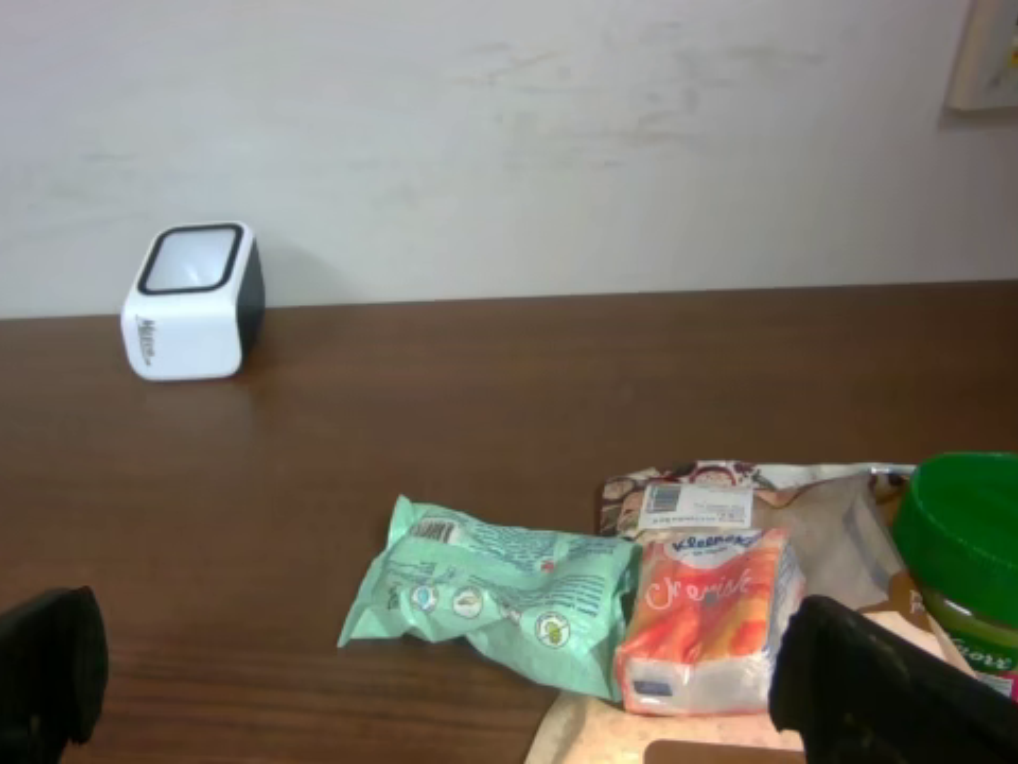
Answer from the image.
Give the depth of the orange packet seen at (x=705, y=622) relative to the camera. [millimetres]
About 225 mm
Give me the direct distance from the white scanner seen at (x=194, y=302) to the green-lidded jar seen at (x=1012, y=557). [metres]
About 0.472 m
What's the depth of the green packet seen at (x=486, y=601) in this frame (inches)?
About 10.4 in
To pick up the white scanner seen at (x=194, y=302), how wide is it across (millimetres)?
About 110 mm
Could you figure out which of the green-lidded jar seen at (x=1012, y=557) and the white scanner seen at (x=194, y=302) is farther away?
The white scanner
